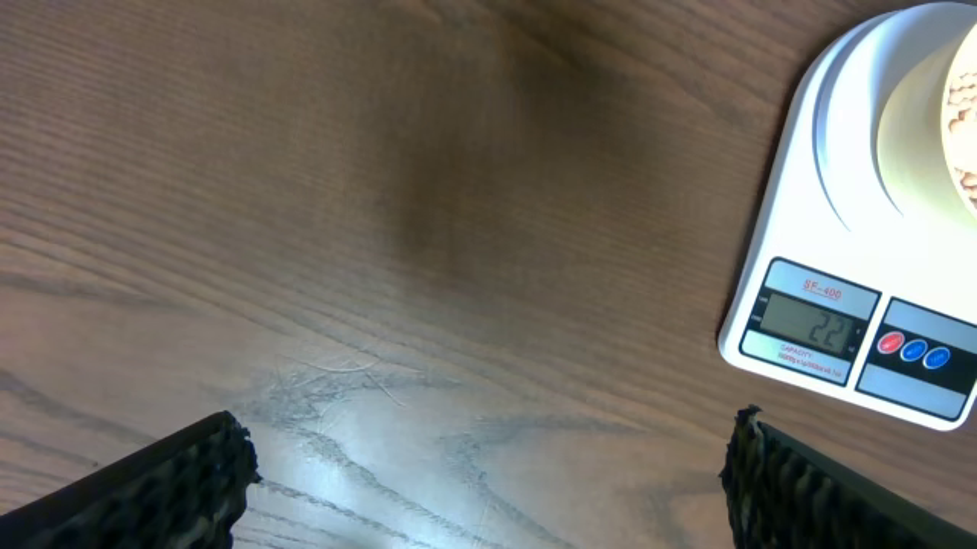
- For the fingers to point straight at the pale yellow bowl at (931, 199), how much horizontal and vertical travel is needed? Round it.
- 21 cm to the right; 0 cm up
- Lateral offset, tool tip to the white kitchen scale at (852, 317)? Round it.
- 20 cm to the right
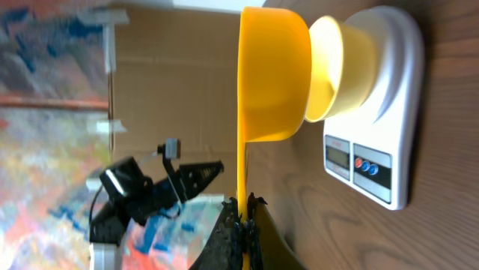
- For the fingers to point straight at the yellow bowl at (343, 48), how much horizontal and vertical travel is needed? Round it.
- 10 cm to the right; 5 cm up
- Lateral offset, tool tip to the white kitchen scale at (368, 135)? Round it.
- 15 cm to the right
